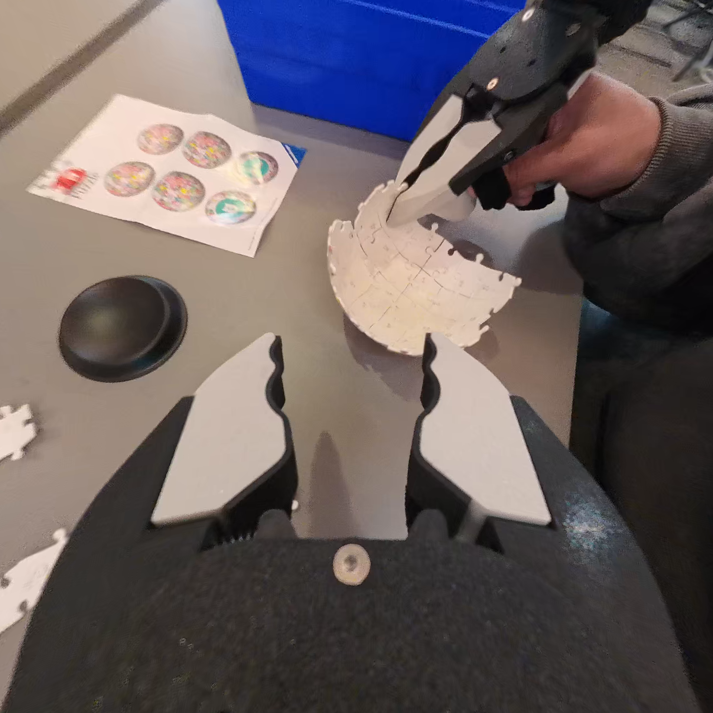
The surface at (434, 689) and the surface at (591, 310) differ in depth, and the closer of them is the surface at (434, 689).
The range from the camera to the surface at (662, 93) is 1.64 m.
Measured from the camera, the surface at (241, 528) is 0.07 m away.
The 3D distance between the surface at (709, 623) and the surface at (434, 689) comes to 0.30 m.
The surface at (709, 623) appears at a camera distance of 0.20 m.
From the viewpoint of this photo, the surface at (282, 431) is 0.08 m away.
